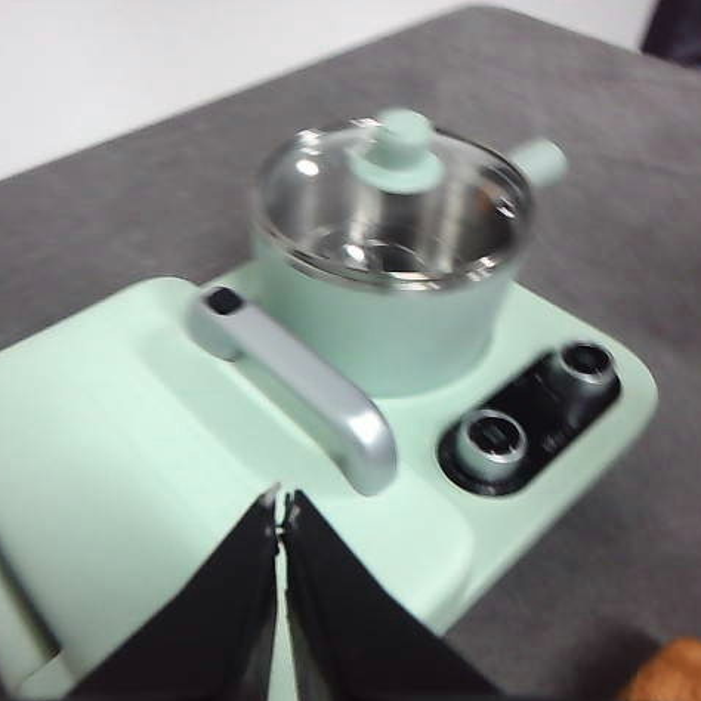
What distance along the pointing axis separates the jaws from the mint-green steamer pot @ <394, 284>? (in inches)
8.5 inches along the approach axis.
How far apart sideways are the gripper tips and the mint-green steamer pot @ <394, 284>, and in what direction? (in inches)
Roughly 2.1 inches right for the mint-green steamer pot @ <394, 284>.
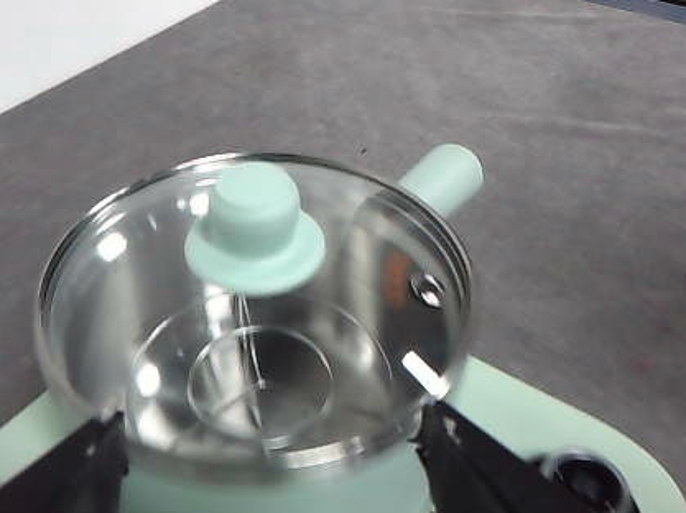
What distance along the pointing axis separates the jaws from the mint-green steamer pot @ <237, 265>? (in inches)
5.0 inches along the approach axis.
How far apart sideways are the gripper tips and the mint-green steamer pot @ <237, 265>, and in what direction? (in inches)
Roughly 0.5 inches left for the mint-green steamer pot @ <237, 265>.
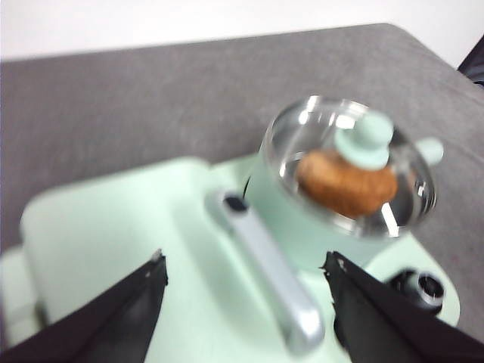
What distance along the pointing axis separates the jaws from the lid @ <368, 147>? (in inches)
6.5 inches along the approach axis.
How far apart sideways are the gripper tips and the lid @ <368, 147>, and in what direction? (in inches)
Roughly 3.8 inches right for the lid @ <368, 147>.
